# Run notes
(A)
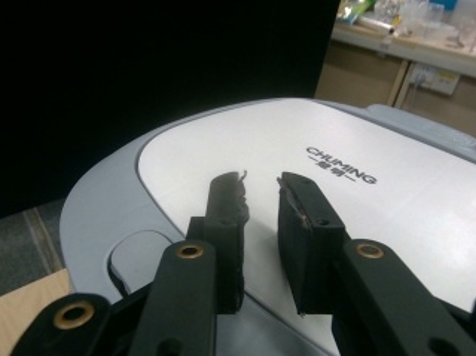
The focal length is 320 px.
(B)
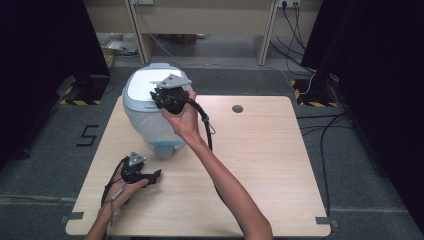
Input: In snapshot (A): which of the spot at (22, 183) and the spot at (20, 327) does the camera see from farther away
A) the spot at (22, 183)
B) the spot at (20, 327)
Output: A)
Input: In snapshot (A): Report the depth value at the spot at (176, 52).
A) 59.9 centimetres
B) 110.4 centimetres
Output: B)
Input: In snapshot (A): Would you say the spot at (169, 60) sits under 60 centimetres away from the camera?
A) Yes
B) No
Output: B)
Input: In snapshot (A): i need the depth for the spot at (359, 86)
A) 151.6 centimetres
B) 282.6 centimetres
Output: A)
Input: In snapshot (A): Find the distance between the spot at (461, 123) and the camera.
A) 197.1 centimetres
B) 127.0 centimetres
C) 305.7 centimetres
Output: B)
